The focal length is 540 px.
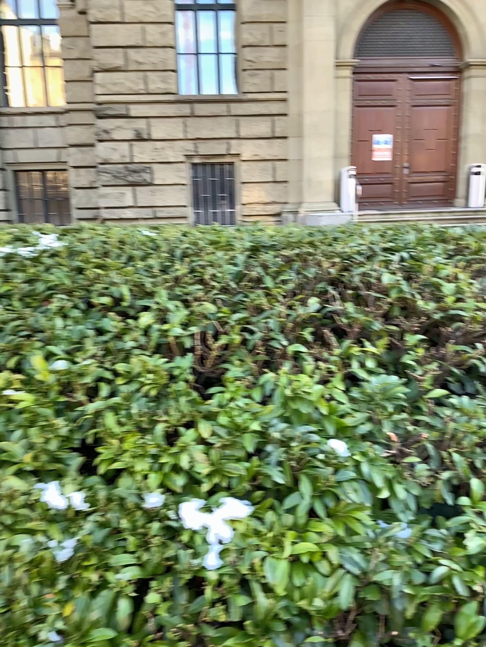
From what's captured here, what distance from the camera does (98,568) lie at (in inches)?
49.3

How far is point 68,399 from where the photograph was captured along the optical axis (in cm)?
161

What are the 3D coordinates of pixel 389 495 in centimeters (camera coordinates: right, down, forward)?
(39, 47, 140)

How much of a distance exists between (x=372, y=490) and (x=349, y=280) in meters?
1.07

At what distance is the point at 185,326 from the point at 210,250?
0.51 meters

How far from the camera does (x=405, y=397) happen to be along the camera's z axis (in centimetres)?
177

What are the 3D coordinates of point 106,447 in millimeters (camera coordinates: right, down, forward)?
(-375, 362, 1481)

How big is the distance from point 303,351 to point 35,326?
933 mm

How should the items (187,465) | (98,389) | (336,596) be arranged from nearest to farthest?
(336,596) < (187,465) < (98,389)

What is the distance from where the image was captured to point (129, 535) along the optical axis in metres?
1.31

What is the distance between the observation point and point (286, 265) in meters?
2.30

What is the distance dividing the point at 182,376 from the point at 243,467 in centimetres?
39

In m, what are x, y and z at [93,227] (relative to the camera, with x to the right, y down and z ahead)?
(-0.70, -0.42, 2.51)

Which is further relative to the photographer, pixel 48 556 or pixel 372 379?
pixel 372 379

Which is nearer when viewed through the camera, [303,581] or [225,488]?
[303,581]

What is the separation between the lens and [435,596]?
4.02ft

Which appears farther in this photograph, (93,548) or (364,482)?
(364,482)

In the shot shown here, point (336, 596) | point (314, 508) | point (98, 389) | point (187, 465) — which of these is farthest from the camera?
point (98, 389)

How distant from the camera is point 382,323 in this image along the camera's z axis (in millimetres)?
2344

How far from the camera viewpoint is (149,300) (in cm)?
197

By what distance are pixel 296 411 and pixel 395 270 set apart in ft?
3.28

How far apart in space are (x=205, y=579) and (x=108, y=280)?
46.4 inches

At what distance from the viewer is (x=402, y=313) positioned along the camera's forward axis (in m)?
2.33
